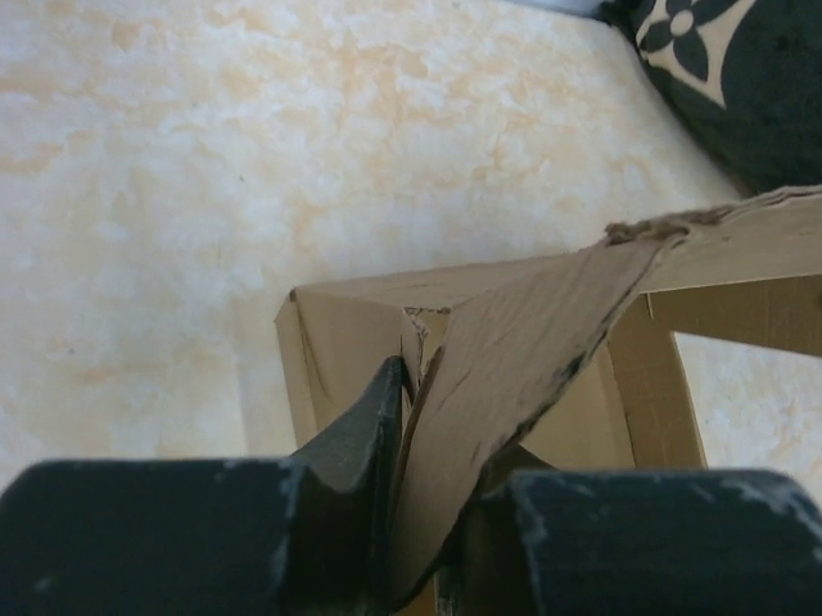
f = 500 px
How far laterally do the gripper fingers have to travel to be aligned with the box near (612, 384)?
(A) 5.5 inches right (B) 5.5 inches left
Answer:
A
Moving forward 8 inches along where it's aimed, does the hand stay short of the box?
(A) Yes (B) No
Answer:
B
